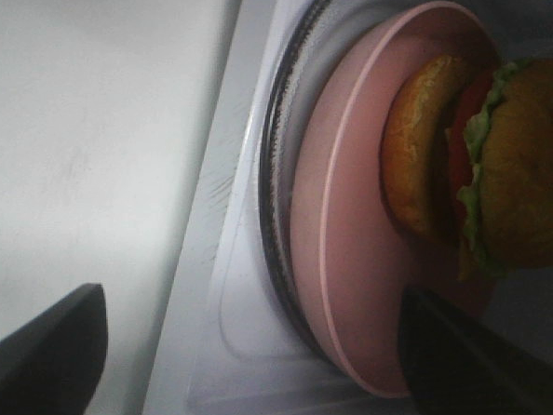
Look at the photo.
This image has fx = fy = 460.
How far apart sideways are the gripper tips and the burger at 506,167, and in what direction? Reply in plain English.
Just about 122 mm right.

